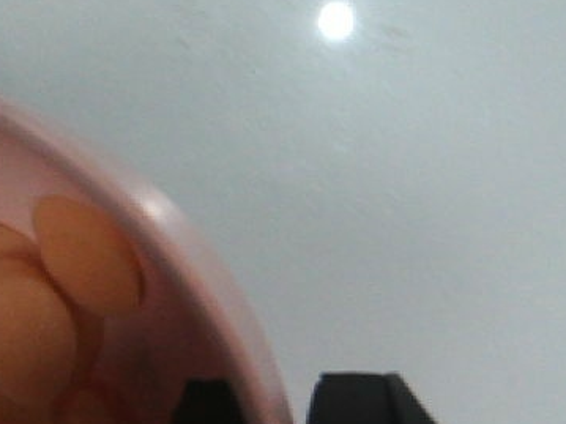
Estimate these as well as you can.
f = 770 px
Q: How far back from the lens is point x=464, y=122? A rough figure will do. Write numbers in words.
A: Three hundred thirty millimetres.
Q: How far back from the lens is point x=21, y=342? A rough figure will do. Write numbers in words.
A: One hundred forty millimetres.
Q: How far back from the lens is point x=60, y=212? A rough figure will do. Write numbers in words.
A: One hundred thirty-seven millimetres.
Q: How far back from the lens is point x=178, y=232? A rough figure will do. Write numbers in words.
A: Three hundred four millimetres.
Q: How far back from the lens is point x=38, y=215? A rough figure will do. Write numbers in words.
A: One hundred thirty-seven millimetres.
